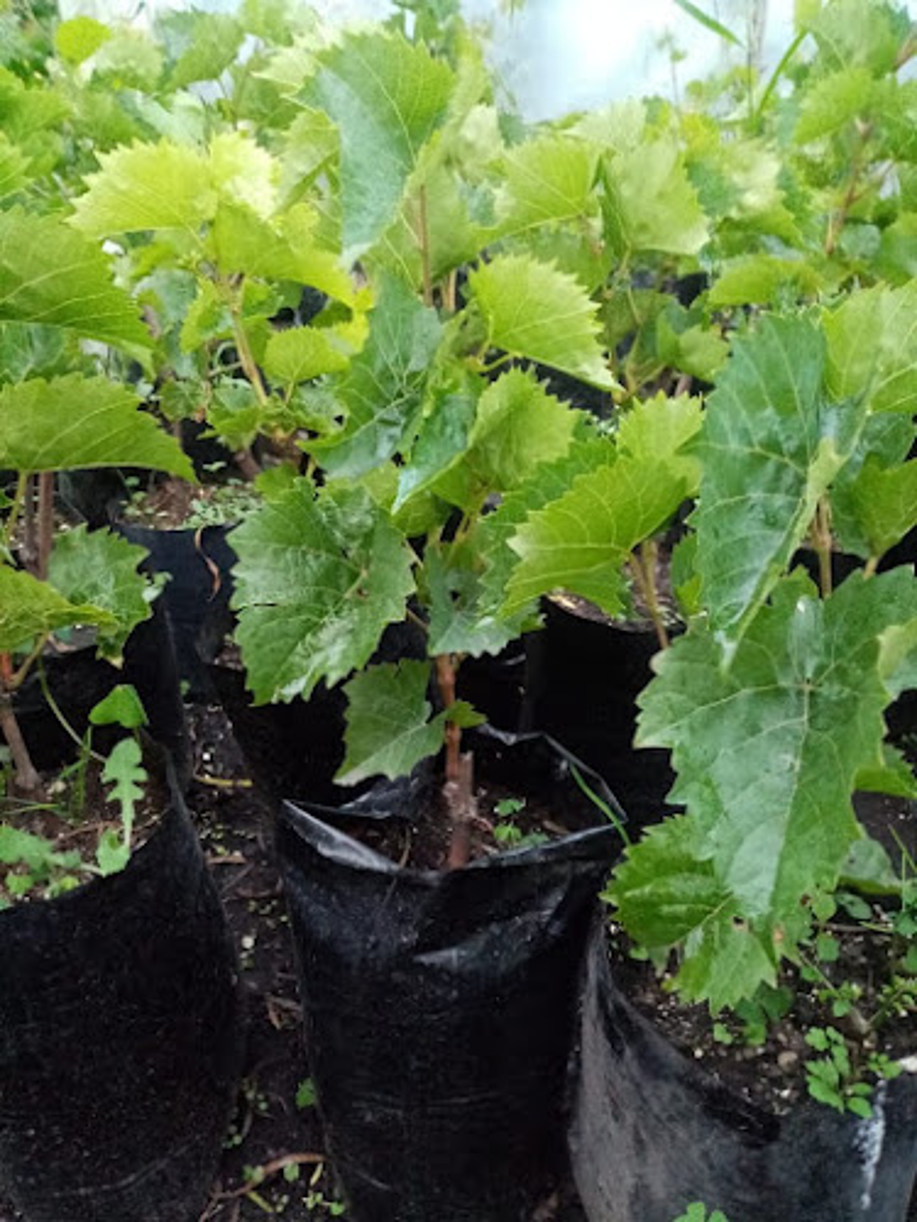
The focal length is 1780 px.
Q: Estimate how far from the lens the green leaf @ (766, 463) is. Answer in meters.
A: 0.627 m
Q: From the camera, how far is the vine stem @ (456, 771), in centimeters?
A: 86.5 cm
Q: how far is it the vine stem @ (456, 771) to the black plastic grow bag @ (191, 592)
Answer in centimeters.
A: 45.9 cm
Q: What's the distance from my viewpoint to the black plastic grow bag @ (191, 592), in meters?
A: 1.273 m
